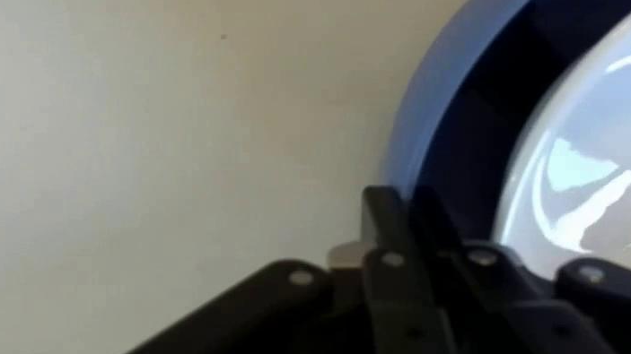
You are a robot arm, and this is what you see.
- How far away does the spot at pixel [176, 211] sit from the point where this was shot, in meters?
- About 0.234 m.
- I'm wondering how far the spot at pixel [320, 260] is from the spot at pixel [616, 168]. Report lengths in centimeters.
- About 11.3 cm.
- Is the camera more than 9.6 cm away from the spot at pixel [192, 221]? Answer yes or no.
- Yes.
